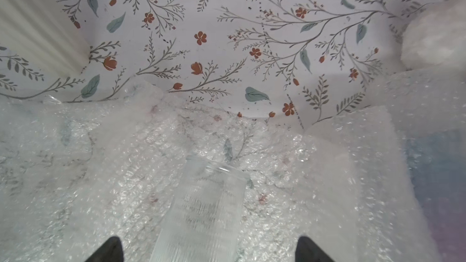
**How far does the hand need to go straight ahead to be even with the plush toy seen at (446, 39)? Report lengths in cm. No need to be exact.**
18cm

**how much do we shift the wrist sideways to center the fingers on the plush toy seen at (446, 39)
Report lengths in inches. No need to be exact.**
right: 10in

